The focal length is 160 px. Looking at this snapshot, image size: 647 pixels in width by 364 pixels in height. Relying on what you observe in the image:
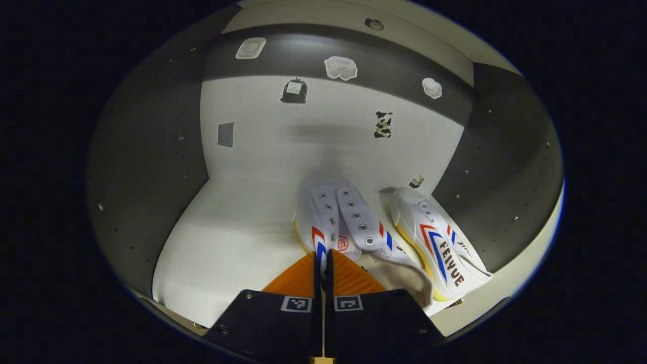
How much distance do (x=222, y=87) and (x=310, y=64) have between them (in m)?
0.128

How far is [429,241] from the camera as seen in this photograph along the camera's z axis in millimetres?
153

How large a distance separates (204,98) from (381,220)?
34.5 centimetres

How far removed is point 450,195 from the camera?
0.882ft

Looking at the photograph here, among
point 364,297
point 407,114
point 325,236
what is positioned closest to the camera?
point 364,297

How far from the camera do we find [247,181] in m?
0.254

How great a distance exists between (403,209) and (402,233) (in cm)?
3.9

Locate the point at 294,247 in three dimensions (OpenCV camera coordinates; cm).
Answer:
(-3.2, 8.0, 16.8)

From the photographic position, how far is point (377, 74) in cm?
16.6

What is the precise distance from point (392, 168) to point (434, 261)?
0.192 meters

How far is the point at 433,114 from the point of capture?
204 mm

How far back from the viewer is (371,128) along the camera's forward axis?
22.2 centimetres

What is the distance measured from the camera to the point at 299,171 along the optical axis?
0.259 m

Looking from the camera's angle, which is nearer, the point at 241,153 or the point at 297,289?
the point at 297,289

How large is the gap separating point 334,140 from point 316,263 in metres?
0.188

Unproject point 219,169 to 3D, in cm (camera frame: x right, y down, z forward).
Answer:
(-17.9, -3.0, 23.6)

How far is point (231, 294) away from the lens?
102 mm

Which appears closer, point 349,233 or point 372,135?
point 349,233

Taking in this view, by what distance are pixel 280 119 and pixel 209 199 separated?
6.78 inches

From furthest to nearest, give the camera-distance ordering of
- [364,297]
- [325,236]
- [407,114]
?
[407,114] → [325,236] → [364,297]

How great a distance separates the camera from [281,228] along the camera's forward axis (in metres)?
0.188

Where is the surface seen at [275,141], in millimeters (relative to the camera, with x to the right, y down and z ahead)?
(-71, -71, 223)
